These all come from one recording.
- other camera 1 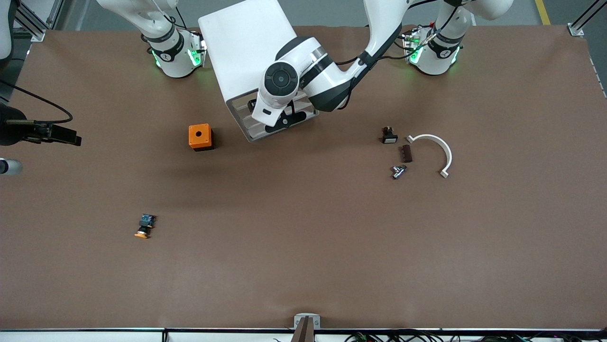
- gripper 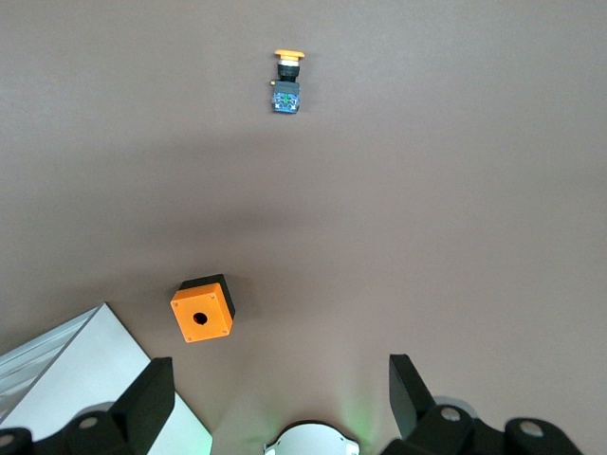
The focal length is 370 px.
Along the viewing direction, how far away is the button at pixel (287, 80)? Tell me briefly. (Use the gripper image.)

The estimated depth of the button at pixel (287, 80) from the camera is 484 millimeters.

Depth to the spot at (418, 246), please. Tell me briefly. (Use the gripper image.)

The range from the camera to the spot at (418, 246) is 588 millimeters.

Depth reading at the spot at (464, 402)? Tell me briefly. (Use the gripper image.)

From where the picture was taken, the spot at (464, 402) is about 702 millimeters away.

